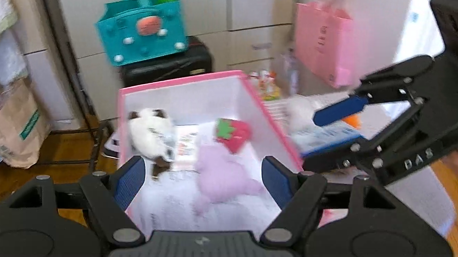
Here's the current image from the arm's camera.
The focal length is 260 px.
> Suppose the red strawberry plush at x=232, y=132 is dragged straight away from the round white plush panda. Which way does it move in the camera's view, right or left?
Right
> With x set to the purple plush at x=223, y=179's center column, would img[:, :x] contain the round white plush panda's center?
Yes
